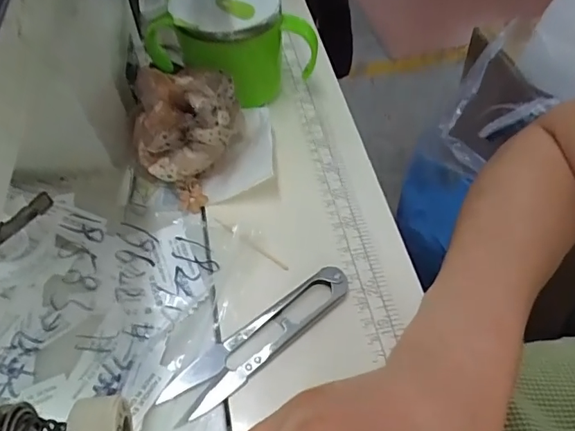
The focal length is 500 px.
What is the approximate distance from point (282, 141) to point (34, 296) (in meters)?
0.191

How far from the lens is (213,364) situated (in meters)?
0.272

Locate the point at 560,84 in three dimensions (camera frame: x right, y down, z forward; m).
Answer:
(0.490, -0.236, 0.874)

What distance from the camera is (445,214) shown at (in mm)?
836

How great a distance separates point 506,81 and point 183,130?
0.641 metres

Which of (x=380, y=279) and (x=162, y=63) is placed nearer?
(x=380, y=279)

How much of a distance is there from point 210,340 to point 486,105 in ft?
2.308

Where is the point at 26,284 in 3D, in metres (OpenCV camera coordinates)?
(-0.155, 0.041, 0.309)

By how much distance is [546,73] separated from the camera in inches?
32.97

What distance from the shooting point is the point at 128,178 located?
35.7cm

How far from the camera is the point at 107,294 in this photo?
0.300 metres

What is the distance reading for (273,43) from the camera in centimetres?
38.3

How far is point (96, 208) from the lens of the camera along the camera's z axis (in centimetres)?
34.2

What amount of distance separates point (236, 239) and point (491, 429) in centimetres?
18.3

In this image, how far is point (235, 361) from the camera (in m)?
0.274

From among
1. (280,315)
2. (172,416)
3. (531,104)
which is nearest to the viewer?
(172,416)

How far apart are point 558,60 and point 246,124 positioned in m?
0.689

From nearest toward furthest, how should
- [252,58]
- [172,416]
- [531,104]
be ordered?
[172,416]
[252,58]
[531,104]

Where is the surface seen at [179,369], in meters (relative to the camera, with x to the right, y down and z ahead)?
(-0.058, 0.082, 0.272)

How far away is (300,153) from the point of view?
0.371 m

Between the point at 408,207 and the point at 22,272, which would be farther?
the point at 408,207

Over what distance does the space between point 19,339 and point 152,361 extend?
72 millimetres

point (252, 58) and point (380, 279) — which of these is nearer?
point (380, 279)
